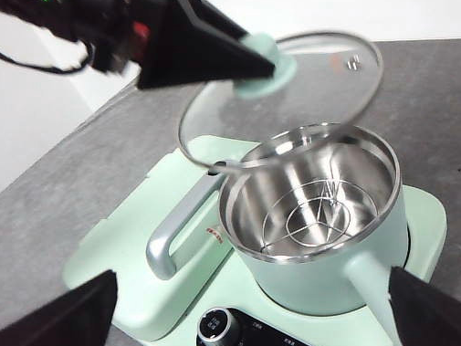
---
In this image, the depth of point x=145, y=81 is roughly 0.273 metres.
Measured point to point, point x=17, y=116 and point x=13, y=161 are 0.150 metres apart.
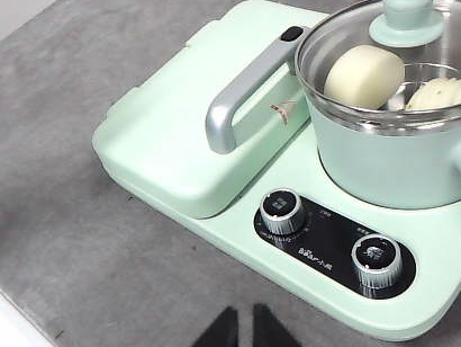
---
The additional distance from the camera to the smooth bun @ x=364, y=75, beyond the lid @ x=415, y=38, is 0.056 metres.
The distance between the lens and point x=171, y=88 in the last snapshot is 0.498 metres.
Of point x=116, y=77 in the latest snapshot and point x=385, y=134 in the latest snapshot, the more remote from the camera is point x=116, y=77 in the latest snapshot.
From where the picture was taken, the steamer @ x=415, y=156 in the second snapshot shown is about 0.335 metres away.
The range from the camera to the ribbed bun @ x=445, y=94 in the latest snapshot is 0.359 metres.
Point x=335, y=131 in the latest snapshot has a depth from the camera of 0.358 metres.
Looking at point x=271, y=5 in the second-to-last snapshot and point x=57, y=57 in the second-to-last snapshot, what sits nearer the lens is point x=271, y=5 in the second-to-last snapshot.
